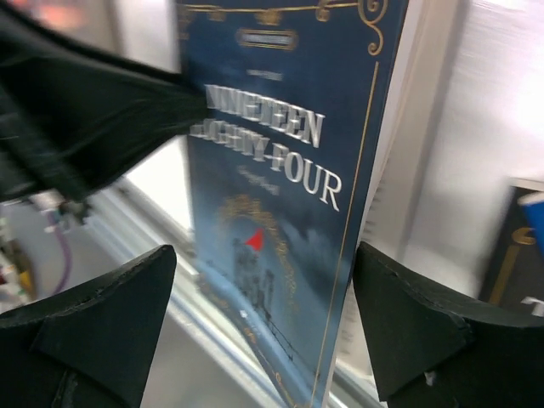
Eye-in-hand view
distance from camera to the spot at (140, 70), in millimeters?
184
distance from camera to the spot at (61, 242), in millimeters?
528
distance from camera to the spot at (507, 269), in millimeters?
131
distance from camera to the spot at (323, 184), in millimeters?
138
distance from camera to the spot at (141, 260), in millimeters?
117
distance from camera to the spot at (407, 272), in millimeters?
102
